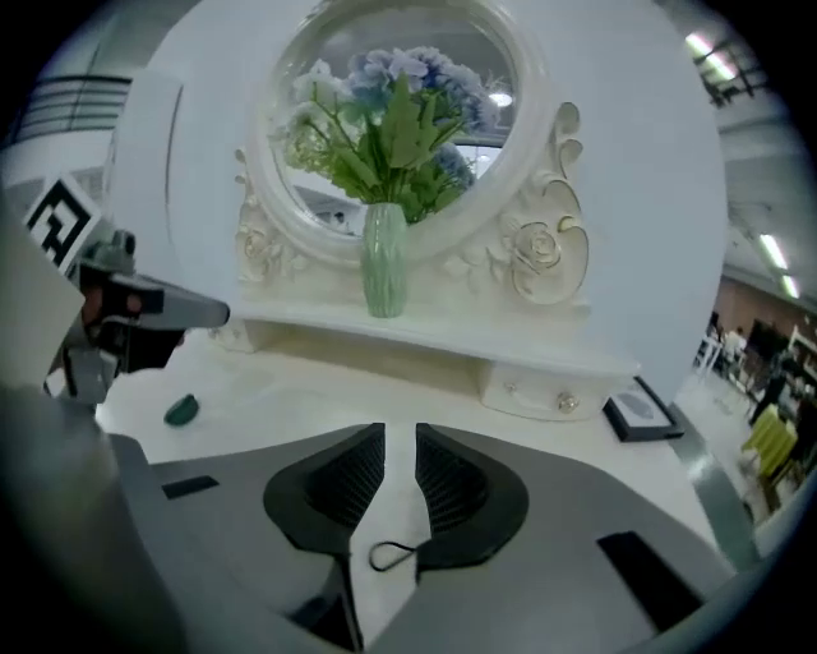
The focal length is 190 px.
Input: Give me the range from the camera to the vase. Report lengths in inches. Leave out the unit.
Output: 7.8
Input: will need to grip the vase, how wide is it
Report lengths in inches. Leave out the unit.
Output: 1.9
